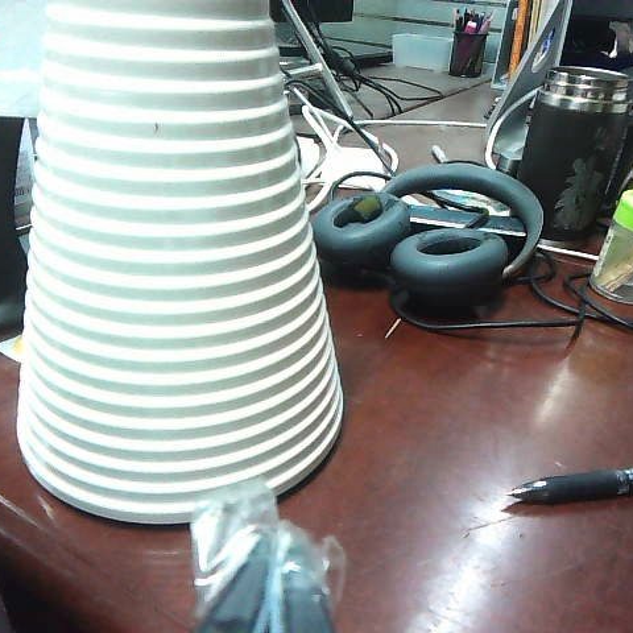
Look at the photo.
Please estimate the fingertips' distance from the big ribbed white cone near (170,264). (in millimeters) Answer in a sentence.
From the fingertips, the distance to the big ribbed white cone near (170,264) comes to 160 mm.
